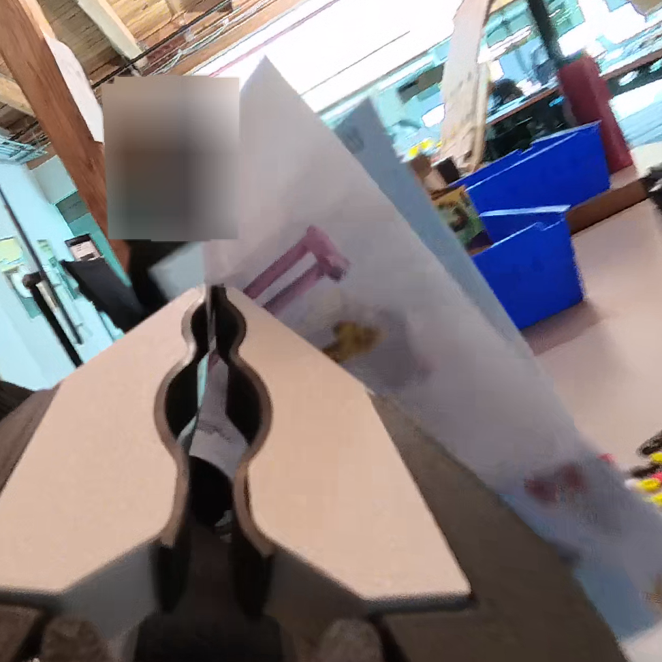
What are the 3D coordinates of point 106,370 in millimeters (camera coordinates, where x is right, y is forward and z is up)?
(-41, 92, -7)

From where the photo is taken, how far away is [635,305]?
23.93 inches

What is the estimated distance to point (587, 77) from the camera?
1.029 metres

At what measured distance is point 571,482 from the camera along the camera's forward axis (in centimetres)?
17.9

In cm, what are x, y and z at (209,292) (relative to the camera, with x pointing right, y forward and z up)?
(-3.0, 12.7, 0.9)

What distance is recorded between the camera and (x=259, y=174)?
0.128 metres

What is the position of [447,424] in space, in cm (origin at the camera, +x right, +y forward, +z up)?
(3.0, 16.3, -2.6)

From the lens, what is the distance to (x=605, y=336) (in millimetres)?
576

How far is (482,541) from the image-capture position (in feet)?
0.248

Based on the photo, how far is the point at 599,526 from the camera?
190 millimetres

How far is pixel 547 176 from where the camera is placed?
952mm

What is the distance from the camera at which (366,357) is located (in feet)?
0.503
